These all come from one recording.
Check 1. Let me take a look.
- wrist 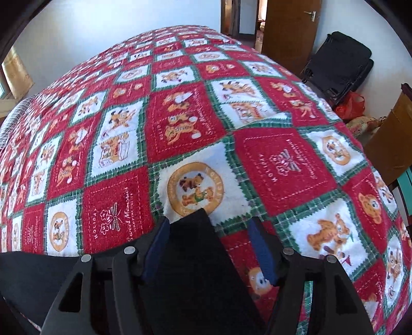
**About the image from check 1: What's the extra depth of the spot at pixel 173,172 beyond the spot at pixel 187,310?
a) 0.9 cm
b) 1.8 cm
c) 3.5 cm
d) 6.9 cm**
d

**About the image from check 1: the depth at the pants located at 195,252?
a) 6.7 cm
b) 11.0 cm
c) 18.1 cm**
b

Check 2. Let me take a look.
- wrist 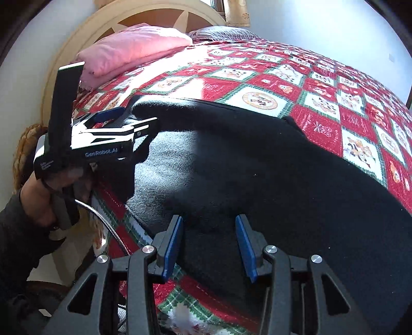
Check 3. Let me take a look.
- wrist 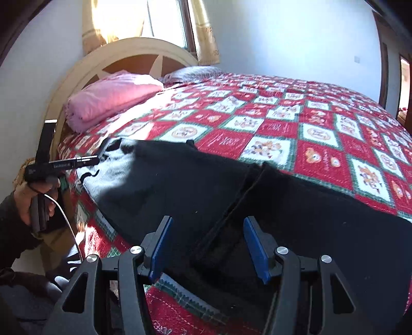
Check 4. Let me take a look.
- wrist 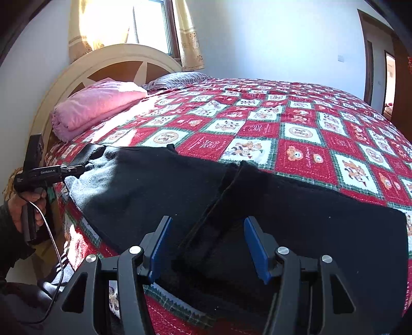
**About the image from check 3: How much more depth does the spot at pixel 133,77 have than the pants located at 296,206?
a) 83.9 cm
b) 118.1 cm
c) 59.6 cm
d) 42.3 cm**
c

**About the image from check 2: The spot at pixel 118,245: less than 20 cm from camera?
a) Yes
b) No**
a

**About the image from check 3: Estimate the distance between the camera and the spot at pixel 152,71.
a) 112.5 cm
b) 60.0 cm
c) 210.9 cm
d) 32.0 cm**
a

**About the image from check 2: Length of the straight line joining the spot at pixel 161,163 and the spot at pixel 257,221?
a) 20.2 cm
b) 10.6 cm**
b

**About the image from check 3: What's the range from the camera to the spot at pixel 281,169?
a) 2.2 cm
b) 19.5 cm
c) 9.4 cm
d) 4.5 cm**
b

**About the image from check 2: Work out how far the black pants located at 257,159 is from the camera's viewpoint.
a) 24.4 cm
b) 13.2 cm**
b

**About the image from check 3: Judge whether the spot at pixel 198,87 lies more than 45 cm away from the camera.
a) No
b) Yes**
b

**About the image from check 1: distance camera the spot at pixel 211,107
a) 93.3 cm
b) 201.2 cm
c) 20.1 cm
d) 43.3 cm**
c

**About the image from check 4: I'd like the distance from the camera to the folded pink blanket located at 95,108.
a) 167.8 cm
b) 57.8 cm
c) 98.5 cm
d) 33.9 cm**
b

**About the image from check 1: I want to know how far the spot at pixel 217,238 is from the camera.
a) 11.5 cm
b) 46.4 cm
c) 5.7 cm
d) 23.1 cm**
a

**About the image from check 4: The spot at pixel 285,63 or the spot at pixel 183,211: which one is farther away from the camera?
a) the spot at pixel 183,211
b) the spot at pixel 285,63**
b

